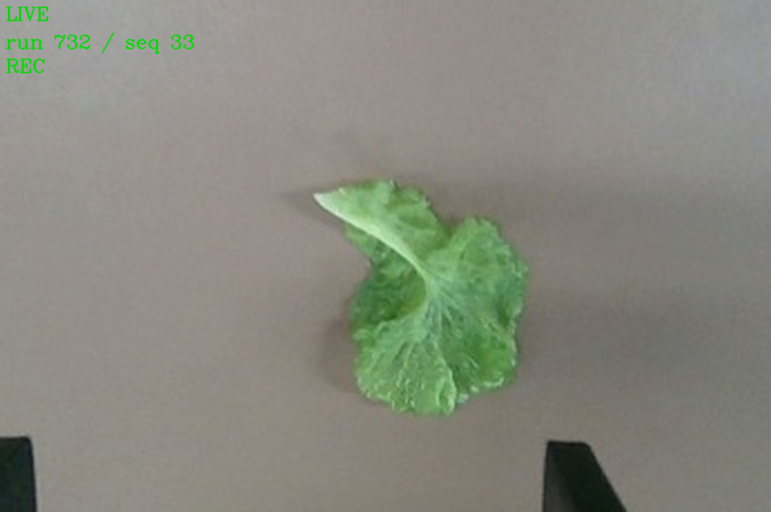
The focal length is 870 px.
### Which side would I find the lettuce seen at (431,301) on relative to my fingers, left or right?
right

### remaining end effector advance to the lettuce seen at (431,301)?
373 mm

